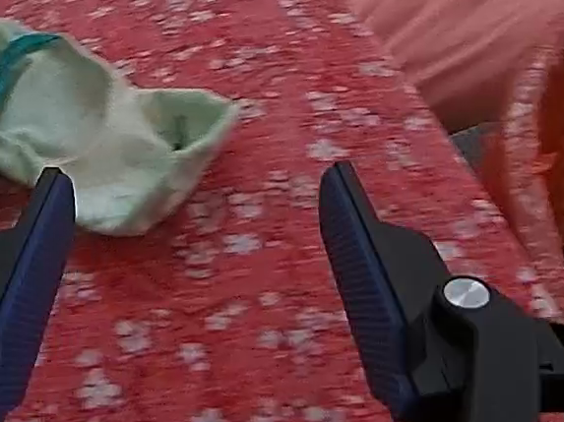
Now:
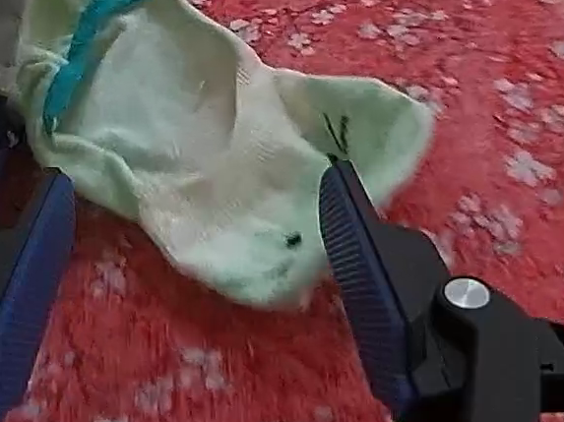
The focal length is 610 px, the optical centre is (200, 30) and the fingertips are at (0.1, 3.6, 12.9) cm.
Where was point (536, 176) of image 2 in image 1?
[334, 156]
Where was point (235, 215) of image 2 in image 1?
[102, 184]
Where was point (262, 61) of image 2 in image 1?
[133, 85]
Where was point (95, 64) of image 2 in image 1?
[12, 85]
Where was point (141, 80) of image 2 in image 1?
[44, 96]
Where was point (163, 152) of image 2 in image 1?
[59, 144]
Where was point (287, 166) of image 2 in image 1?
[140, 151]
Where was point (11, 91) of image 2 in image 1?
out of view
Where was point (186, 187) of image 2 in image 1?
[68, 164]
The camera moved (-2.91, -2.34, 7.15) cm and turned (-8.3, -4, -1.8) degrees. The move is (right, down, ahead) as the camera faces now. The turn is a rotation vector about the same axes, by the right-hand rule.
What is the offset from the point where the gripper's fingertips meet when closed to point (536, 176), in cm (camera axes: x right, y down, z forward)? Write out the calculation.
In image 1: (334, 156)
Lens distortion: too large to triangulate
Estimated depth: about 14.5 cm
Right of the camera: about 9.2 cm
Down from the camera: about 4.0 cm
Offset = (right, down, depth) - fingertips = (9.2, 4.0, 14.5) - (0.1, 3.6, 12.9) = (9.1, 0.4, 1.6) cm
Between the fingers? no
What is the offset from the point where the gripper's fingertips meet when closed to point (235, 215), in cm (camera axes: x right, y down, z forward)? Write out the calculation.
In image 1: (102, 184)
Lens distortion: small
With the camera's turn undone = (102, 184) rotated by (8.3, 4, 1.8) degrees = (144, 89)
Disparity in y = 89 - 215 = -126 px
Pixels from centre = 89 - 30 = 59 px
Depth = (focal length * move down - pixels from centre * move ahead) / disparity = (610 * (-2.34) - 59 * 7.15) / (-126) = (-1427.4 - 421.85) / (-126) = -1849.25 / (-126) = 14.7 cm
Right of the camera: about 0.9 cm
Down from the camera: about 4.6 cm
Offset = (right, down, depth) - fingertips = (0.9, 4.6, 14.7) - (0.1, 3.6, 12.9) = (0.8, 1.0, 1.8) cm
Between the fingers? maybe
